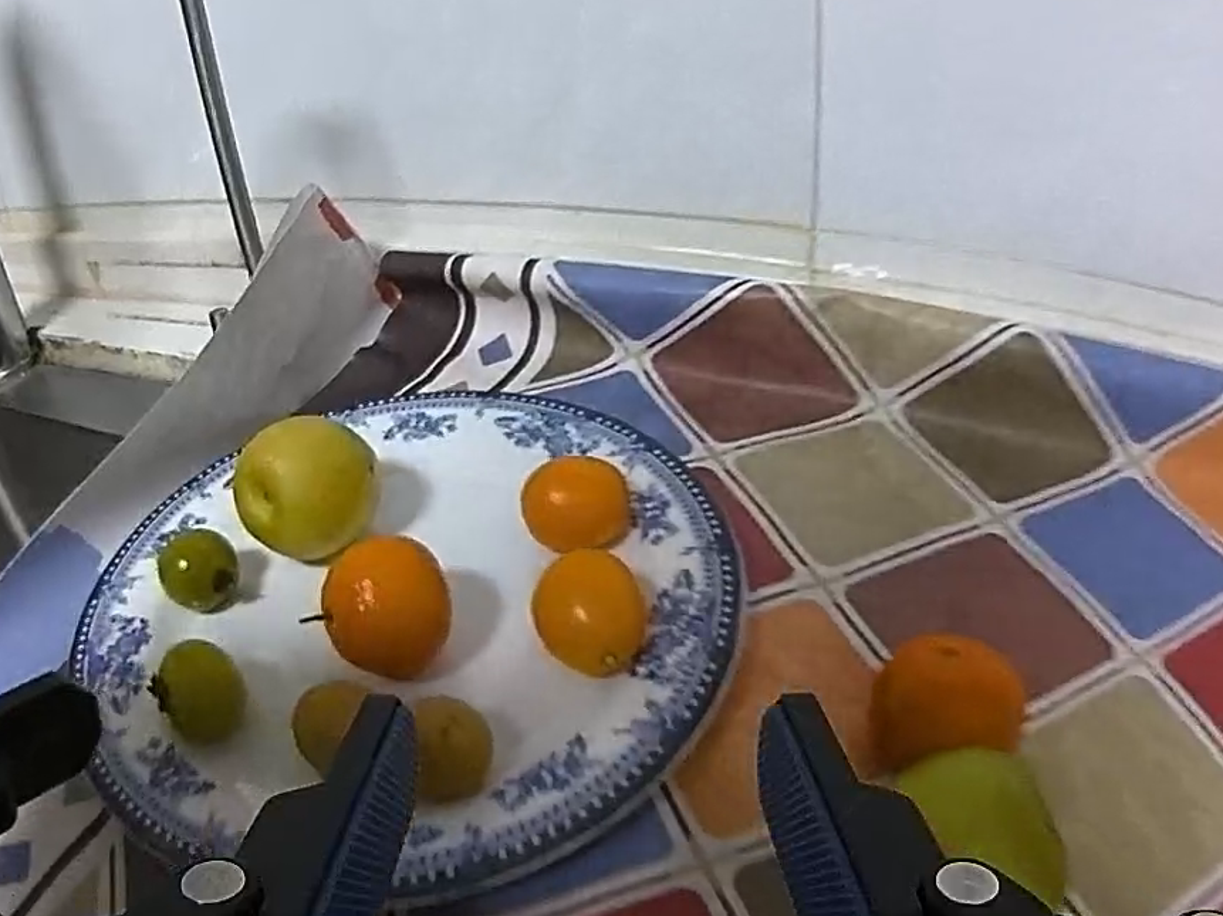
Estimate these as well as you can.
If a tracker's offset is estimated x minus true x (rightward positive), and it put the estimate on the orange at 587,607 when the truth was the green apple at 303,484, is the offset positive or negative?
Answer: positive
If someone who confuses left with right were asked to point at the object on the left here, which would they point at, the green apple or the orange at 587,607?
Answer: the orange
